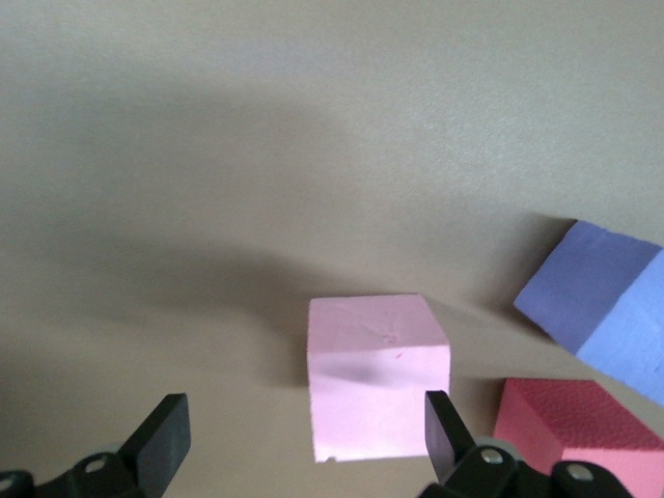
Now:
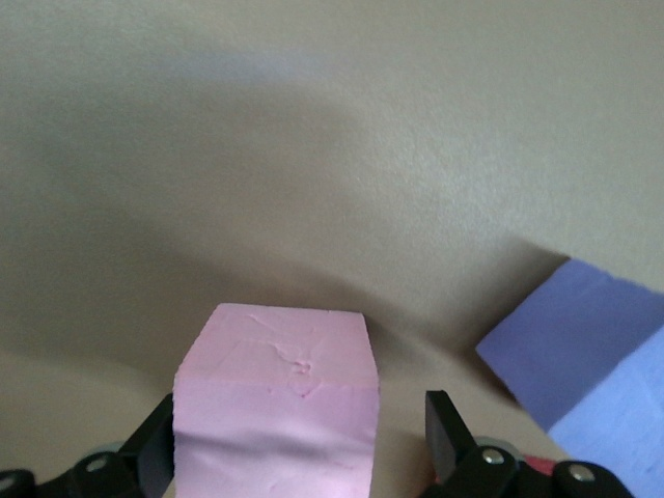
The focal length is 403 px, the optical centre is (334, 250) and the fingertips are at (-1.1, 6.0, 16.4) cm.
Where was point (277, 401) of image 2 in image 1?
[380, 362]
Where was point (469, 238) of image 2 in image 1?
[494, 220]
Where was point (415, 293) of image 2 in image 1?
[458, 270]
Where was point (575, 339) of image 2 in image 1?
[587, 285]
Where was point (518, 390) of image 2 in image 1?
[550, 329]
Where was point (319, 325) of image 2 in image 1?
[391, 306]
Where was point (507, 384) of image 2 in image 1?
[542, 326]
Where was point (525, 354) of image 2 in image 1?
[551, 301]
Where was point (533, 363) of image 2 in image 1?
[559, 307]
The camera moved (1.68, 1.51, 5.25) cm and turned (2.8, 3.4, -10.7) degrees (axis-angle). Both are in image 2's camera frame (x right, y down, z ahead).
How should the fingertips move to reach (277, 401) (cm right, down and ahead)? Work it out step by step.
Same point in image 1: (380, 362)
Lens distortion: small
Without the rotation = (380, 362) rotated by (-2.8, -3.4, 10.7) degrees = (333, 387)
Shift in x = 333 - 277 = 56 px
Pixels from centre = 333 - 334 = -1 px
Depth = (focal length * move right - pixels from centre * move ahead) / shift = (403 * 1.68 - (-1) * 5.25) / 56 = (677.04 - (-5.25)) / 56 = 682.29 / 56 = 12.2 cm
Right of the camera = (x - centre x) * depth / focal length = (277 - 334) * 12.2 / 403 = -1.7 cm
Down from the camera = (y - centre y) * depth / focal length = (401 - 250) * 12.2 / 403 = 4.6 cm
Offset = (right, down, depth) - fingertips = (-1.7, 4.6, 12.2) - (-1.1, 6.0, 16.4) = (-0.6, -1.4, -4.2) cm
Between the fingers? no
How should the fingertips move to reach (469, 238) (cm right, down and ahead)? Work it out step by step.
Same point in image 1: (494, 220)
Lens distortion: small
Without the rotation = (494, 220) rotated by (-2.8, -3.4, 10.7) degrees = (468, 267)
Shift in y = 267 - 238 = 29 px
Pixels from centre = 267 - 250 = 17 px
Depth = (focal length * move down - pixels from centre * move ahead) / shift = (403 * 1.51 - 17 * 5.25) / 29 = (608.53 - 89.25) / 29 = 519.28 / 29 = 17.9 cm
Right of the camera = (x - centre x) * depth / focal length = (469 - 334) * 17.9 / 403 = 6.0 cm
Down from the camera = (y - centre y) * depth / focal length = (238 - 250) * 17.9 / 403 = -0.5 cm
Offset = (right, down, depth) - fingertips = (6.0, -0.5, 17.9) - (-1.1, 6.0, 16.4) = (7.1, -6.5, 1.5) cm
Between the fingers? no
